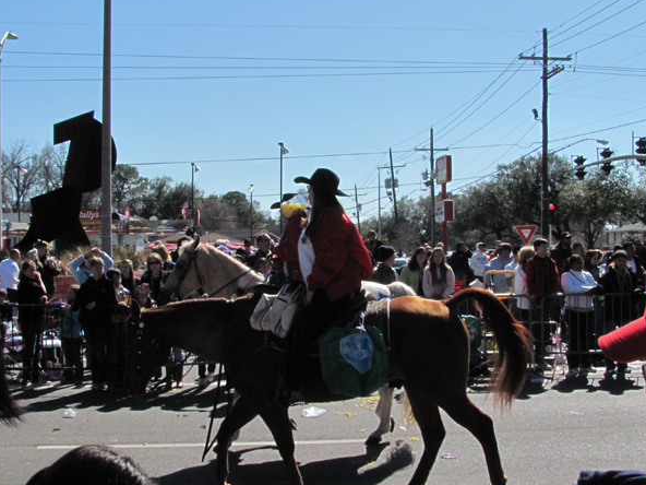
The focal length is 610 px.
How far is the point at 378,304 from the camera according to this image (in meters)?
5.20

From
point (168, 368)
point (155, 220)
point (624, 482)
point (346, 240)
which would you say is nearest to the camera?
point (624, 482)

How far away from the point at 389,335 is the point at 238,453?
7.90 feet

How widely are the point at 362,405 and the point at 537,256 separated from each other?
13.8 feet

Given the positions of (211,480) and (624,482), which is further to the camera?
(211,480)

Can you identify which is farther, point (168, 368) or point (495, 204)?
point (495, 204)

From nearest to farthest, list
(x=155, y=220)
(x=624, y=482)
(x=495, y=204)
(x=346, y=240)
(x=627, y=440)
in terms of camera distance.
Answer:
1. (x=624, y=482)
2. (x=346, y=240)
3. (x=627, y=440)
4. (x=495, y=204)
5. (x=155, y=220)

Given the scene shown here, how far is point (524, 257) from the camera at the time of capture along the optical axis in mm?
10813

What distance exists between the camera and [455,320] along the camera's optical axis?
16.4 feet

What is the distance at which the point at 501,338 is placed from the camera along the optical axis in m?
4.89

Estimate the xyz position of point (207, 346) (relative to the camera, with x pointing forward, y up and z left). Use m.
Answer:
(5.28, -0.90, 0.99)

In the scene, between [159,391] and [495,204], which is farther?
[495,204]

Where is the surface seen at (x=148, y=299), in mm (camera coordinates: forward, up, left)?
(10618, -997, 3015)

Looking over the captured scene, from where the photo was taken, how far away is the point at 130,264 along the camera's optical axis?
1103 centimetres

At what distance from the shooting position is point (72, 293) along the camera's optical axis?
10557mm

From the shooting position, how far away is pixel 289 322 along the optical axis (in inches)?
191

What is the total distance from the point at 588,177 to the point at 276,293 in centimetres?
5115

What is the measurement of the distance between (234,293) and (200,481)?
9.63 ft

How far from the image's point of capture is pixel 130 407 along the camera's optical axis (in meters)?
8.39

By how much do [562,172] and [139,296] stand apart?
5408cm

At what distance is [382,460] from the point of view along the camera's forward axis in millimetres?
5953

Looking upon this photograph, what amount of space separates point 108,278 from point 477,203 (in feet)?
178

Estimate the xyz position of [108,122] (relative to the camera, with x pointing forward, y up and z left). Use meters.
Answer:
(13.70, 2.66, 4.78)
